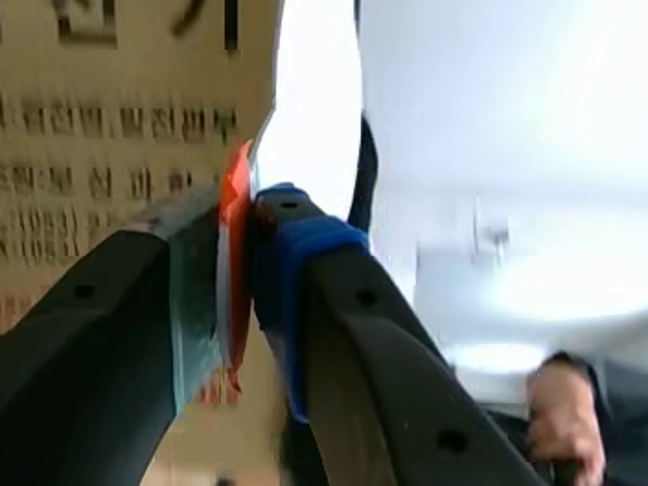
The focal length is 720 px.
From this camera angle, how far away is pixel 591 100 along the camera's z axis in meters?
2.056

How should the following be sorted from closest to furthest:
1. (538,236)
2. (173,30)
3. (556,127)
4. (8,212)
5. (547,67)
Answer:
(173,30) < (8,212) < (547,67) < (556,127) < (538,236)

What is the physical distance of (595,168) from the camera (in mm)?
2435

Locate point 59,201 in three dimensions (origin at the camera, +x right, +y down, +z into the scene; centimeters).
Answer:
(-6.6, -1.0, 17.8)

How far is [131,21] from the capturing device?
0.159 m

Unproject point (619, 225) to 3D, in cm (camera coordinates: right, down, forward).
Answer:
(108.9, -6.7, 266.5)

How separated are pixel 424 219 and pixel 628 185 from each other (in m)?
0.741

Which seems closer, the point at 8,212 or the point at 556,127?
the point at 8,212

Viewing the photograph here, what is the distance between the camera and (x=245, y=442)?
0.194 m

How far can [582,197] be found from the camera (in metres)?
2.670

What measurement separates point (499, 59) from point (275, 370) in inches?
74.05

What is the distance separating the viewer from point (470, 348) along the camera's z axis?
9.391 feet

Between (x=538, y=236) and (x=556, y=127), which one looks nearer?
(x=556, y=127)

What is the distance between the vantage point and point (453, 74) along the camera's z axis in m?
2.020

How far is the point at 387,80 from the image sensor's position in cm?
209.2

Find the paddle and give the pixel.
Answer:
(313,78)

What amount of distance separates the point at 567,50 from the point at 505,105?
0.324m

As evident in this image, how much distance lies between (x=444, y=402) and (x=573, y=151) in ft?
8.021
